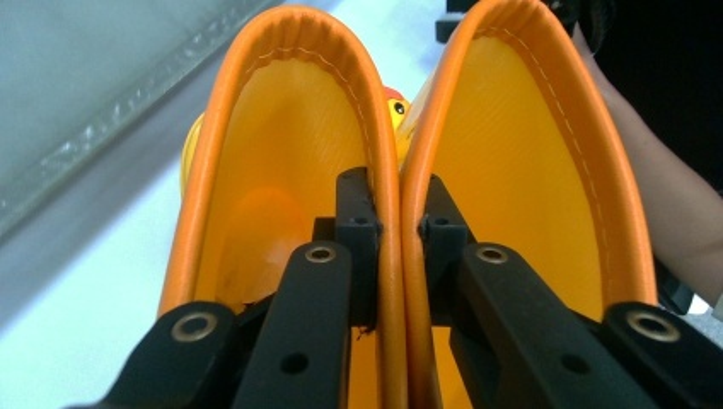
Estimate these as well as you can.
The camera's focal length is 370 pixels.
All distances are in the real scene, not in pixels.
**Question:** need distance the point at column 31, row 152 to the point at column 135, row 138
**Answer:** About 6.8 centimetres

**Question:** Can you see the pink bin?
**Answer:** No

**Question:** Give the depth of the point at column 113, row 358 relative to the camera.
**Answer:** About 26.2 centimetres

